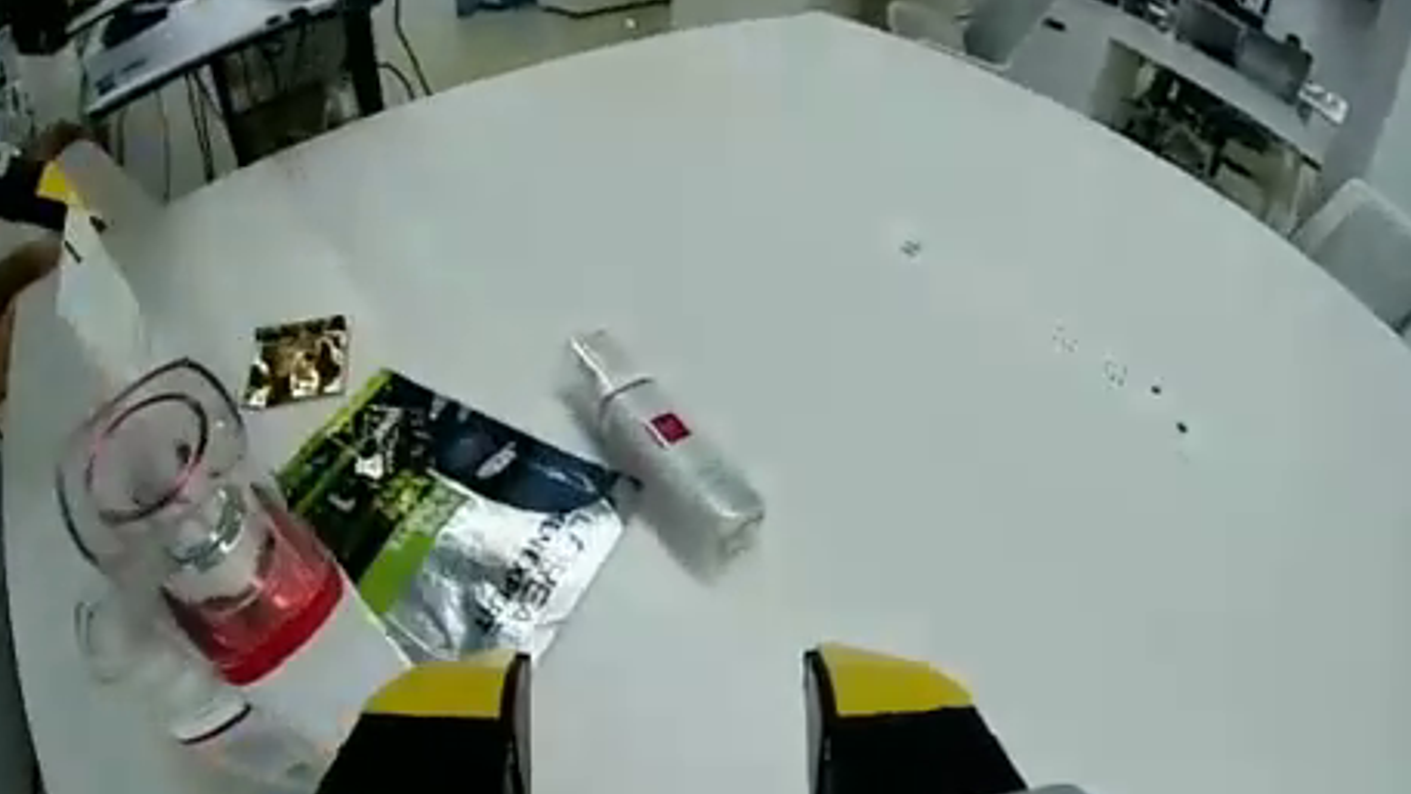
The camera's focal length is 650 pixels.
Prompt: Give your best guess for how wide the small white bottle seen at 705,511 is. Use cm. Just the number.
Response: 3.3

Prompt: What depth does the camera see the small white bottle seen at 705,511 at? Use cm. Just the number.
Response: 24.9

